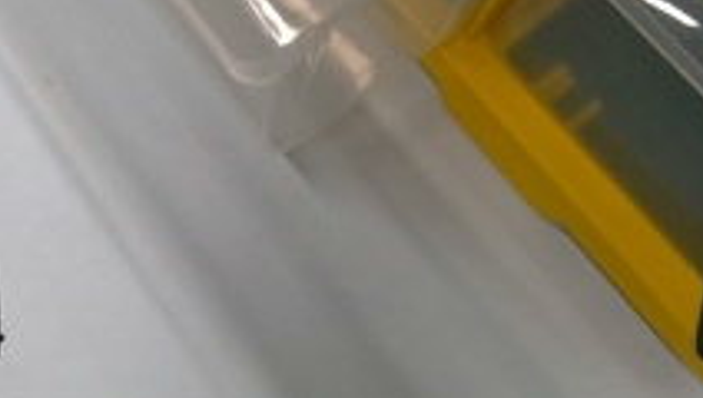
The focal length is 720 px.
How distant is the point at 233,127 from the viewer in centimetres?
24.1

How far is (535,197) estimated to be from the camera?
0.249 meters

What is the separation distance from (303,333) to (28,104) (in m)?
0.118

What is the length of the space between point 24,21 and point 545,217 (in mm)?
191

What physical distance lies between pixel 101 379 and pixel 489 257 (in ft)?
0.422

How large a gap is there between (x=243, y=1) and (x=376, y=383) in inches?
5.21

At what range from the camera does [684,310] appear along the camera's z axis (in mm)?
229

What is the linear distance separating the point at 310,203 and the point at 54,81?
96mm

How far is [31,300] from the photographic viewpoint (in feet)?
0.698

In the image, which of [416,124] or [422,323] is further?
[416,124]

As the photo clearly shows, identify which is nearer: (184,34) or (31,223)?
(31,223)

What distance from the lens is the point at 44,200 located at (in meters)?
0.222

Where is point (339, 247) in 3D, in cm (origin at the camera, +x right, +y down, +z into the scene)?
(-0.4, 1.5, 23.7)

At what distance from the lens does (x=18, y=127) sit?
8.93 inches

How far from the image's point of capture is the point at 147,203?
228 millimetres

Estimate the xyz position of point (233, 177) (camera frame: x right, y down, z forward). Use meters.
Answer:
(-0.039, -0.007, 0.236)

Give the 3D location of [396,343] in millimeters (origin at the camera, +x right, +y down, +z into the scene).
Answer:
(13, 45, 231)

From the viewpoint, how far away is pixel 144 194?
0.751 feet

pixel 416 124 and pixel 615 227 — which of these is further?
pixel 416 124

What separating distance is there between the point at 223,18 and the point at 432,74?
0.131 m

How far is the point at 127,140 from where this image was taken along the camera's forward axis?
23.3 centimetres
